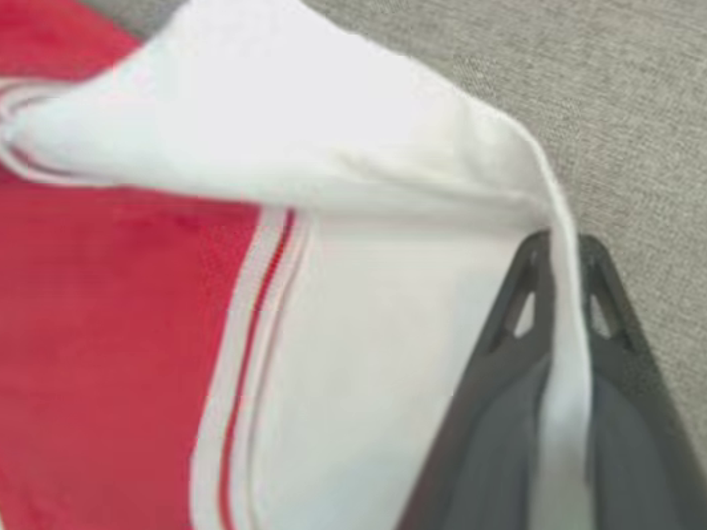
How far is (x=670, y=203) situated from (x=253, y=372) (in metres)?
0.11

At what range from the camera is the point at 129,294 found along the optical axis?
0.610ft

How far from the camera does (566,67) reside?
0.16m

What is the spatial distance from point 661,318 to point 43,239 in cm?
15.9

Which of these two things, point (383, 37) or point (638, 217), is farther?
point (383, 37)

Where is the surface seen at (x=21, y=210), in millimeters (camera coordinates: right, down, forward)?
(-84, -15, 196)

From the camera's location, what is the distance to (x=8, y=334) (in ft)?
0.64

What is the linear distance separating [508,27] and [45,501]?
0.17 metres

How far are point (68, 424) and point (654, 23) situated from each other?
7.07 inches

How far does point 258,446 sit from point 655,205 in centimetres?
11.1

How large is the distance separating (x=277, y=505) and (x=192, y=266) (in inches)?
2.43

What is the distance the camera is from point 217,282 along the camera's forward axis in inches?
7.05

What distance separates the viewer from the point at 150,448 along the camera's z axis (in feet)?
0.59

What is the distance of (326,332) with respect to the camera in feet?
0.52

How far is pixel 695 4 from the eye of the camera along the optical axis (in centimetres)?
15.0

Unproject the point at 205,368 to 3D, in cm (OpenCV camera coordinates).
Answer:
(-3.4, 2.5, 17.7)

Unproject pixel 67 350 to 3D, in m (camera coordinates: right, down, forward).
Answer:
(-0.069, 0.020, 0.189)

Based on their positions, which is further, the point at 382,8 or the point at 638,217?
the point at 382,8

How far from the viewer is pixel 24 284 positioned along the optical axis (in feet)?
0.64

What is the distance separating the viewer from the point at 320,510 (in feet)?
0.52
